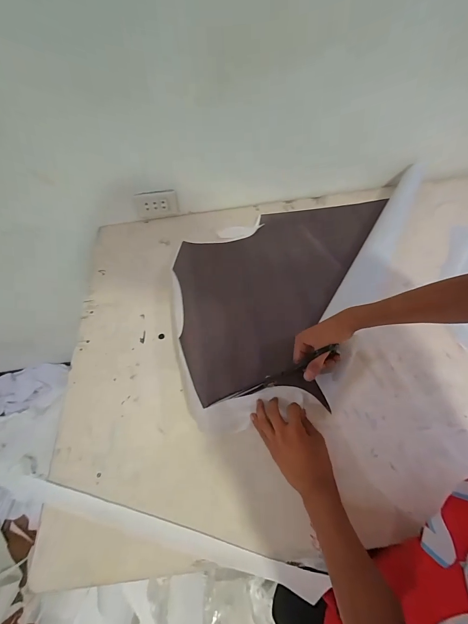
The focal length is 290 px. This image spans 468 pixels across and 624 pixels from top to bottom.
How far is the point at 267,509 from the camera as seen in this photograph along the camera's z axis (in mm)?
432

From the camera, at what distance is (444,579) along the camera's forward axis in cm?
26.7

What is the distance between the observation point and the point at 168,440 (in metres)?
0.50

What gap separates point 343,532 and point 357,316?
29.7cm

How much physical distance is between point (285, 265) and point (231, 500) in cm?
49.2

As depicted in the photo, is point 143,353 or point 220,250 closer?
point 143,353

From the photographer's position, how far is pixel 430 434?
0.50 meters

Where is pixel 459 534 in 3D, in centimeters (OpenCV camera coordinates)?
(21.6, 21.4, 29.5)

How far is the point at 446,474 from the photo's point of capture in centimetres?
45.2

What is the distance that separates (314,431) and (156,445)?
10.33 inches

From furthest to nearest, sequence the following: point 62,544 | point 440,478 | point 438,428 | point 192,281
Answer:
point 192,281 > point 438,428 > point 440,478 > point 62,544

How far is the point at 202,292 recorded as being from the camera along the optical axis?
0.66 m

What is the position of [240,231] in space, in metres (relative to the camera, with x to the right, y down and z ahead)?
(0.014, -0.218, 0.798)

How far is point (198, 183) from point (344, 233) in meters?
0.42

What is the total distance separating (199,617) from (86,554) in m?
0.71

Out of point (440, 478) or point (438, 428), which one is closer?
point (440, 478)

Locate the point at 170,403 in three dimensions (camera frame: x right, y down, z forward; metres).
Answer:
(-0.120, 0.169, 0.535)

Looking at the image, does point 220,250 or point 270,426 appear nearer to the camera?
point 270,426

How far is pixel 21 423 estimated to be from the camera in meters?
1.20

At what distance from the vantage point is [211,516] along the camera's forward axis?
0.43 metres

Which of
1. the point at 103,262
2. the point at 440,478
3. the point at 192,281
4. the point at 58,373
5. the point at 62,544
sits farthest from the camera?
the point at 58,373

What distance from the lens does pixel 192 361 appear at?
55.7 cm

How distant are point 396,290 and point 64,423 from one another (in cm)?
73.9
